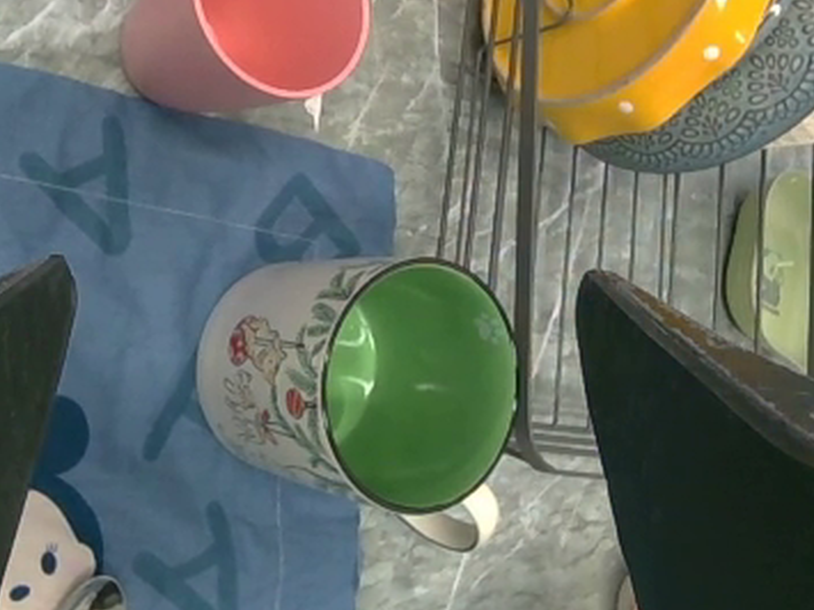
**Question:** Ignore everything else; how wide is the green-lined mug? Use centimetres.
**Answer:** 9.8

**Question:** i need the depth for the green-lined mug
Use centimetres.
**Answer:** 44.8

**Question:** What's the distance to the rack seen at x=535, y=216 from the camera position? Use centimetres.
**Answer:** 43.1

